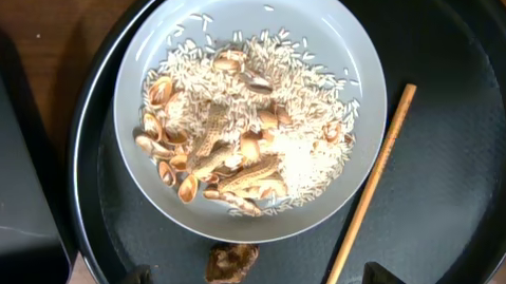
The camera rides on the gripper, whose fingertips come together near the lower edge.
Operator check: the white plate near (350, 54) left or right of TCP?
right

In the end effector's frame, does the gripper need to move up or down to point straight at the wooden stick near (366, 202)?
down

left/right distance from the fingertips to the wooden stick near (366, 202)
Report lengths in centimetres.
right by 8.6

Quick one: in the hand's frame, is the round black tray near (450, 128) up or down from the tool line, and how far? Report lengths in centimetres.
down by 2.6

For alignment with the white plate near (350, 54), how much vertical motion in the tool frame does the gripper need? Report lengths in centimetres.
up by 3.3

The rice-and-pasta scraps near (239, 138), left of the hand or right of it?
left

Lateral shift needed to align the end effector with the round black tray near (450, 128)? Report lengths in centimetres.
right by 15.4

